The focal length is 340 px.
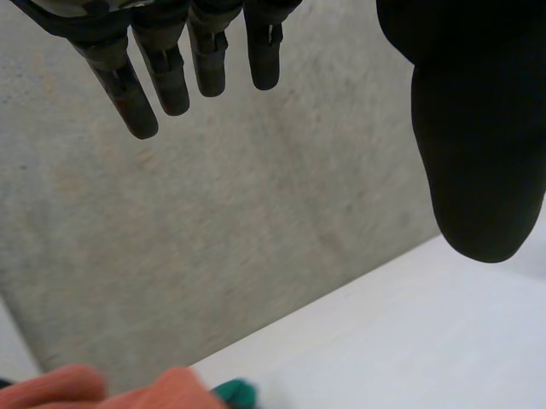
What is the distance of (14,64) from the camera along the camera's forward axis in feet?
1.899

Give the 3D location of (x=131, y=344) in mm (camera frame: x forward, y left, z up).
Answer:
(636, 271, -263)

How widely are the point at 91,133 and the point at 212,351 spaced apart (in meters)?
0.479

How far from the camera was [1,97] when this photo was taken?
57.6 centimetres

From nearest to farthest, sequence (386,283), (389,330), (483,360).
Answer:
(483,360) → (389,330) → (386,283)

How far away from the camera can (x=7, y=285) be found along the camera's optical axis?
23.13 inches

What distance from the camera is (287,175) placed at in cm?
69.8

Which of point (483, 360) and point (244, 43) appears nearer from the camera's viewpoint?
point (483, 360)

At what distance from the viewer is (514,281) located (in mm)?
481

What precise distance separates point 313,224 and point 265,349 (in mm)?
267

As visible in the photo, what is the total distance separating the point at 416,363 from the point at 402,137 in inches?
20.00

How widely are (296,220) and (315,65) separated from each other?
331 mm

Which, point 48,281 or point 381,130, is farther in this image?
point 381,130

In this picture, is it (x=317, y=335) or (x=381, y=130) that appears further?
(x=381, y=130)

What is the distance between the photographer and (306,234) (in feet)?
2.332

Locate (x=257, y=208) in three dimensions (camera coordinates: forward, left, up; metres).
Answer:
(0.685, 0.034, -0.002)

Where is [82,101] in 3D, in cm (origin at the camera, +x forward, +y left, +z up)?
(60.6, 34.9, 19.3)

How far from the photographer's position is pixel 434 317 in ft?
1.568

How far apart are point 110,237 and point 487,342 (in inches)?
24.10

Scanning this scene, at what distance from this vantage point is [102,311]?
62.3 cm

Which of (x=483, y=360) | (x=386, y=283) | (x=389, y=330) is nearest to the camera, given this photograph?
(x=483, y=360)

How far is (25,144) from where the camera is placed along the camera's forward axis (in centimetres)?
58.7

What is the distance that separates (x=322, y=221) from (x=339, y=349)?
11.24 inches
